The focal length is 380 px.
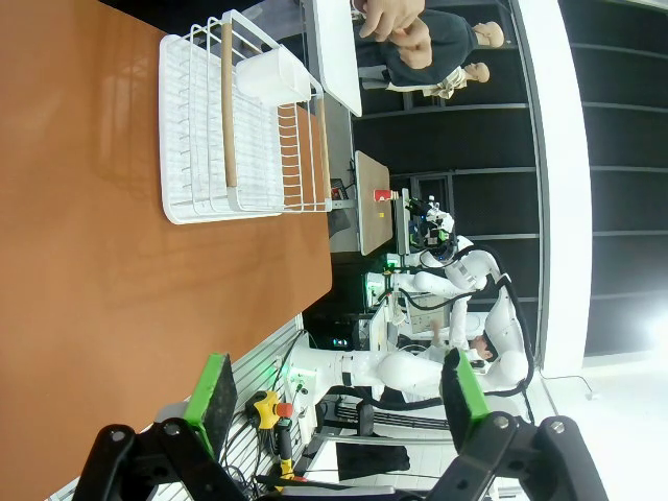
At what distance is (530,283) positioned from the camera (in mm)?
4431

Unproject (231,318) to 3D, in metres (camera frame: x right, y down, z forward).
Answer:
(-0.191, 0.117, 0.687)

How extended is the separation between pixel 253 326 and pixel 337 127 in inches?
159.27

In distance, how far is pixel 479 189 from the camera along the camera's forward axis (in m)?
4.519

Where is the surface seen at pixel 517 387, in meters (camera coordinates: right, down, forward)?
(0.517, 0.368, 0.932)

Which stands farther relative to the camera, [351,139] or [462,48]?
[351,139]

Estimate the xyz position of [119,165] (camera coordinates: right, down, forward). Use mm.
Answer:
(-280, -120, 433)

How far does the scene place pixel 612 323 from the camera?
3945mm

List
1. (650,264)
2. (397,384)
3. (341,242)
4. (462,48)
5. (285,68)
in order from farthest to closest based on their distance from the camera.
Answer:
(650,264), (341,242), (462,48), (397,384), (285,68)

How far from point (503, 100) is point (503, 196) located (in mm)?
1247

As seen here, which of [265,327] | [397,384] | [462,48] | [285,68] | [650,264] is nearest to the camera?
[285,68]

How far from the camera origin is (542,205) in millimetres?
4135

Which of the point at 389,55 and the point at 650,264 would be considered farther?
the point at 650,264

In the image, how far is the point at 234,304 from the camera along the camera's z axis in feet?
2.309

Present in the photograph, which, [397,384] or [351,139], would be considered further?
[351,139]

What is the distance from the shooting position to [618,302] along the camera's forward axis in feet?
12.736

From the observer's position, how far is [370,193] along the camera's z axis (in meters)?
2.291

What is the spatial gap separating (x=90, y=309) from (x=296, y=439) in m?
0.866

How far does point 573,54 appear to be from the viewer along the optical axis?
139.95 inches

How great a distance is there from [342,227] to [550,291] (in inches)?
113.85

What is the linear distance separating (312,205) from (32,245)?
0.876m

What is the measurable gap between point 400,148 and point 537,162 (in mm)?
1802

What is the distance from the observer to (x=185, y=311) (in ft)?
1.835
